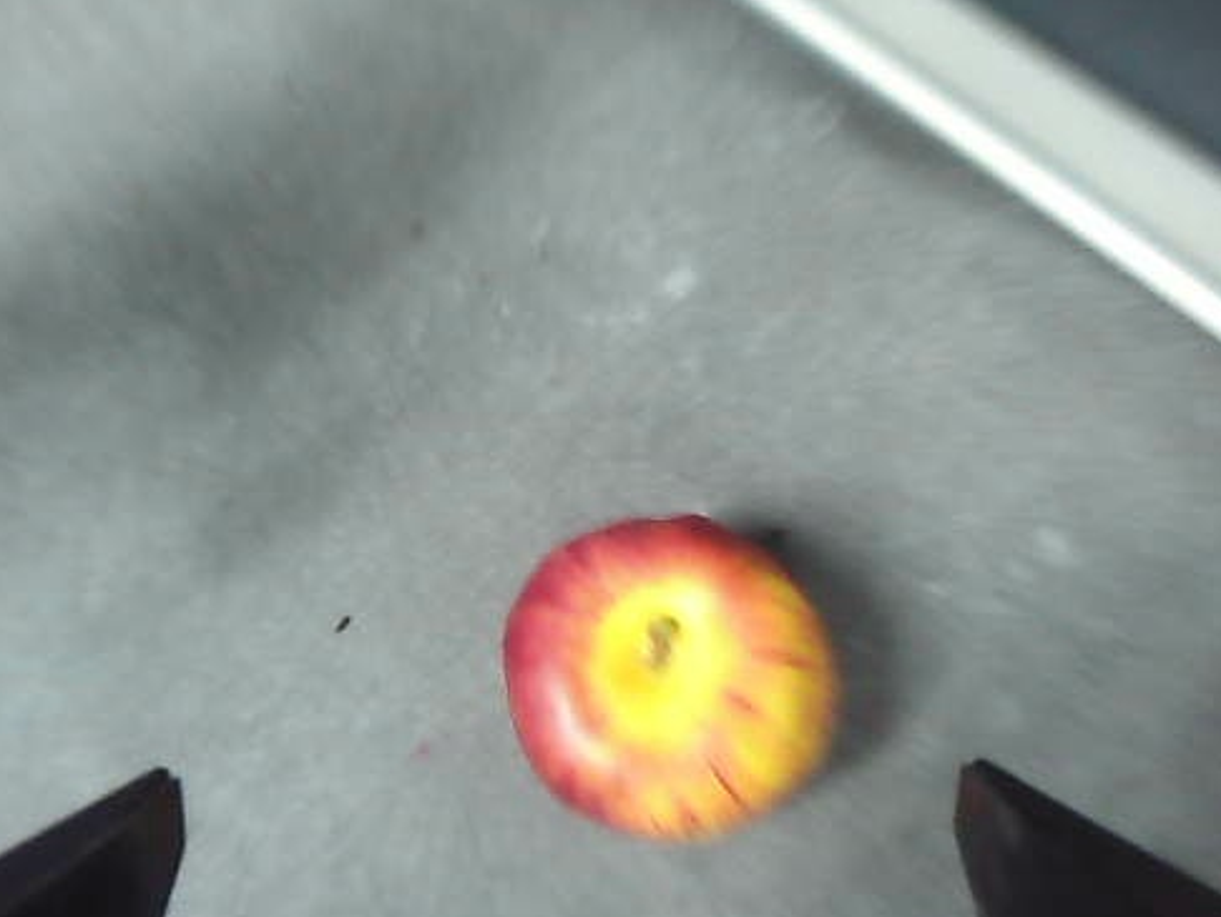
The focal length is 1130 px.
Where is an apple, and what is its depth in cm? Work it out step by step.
Location: (669, 674)
Edges: (510, 706), (831, 648)
Span in pixels = √((831 - 510)² + (706 - 648)²) = 326 px
True span ≈ 7.1 cm
Distance = focal length × true span / span in pixels = 1130 × 7.1 / 326 = 24.6 cm
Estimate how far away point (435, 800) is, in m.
0.30
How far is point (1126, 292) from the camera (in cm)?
30.0
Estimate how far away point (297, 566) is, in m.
0.33
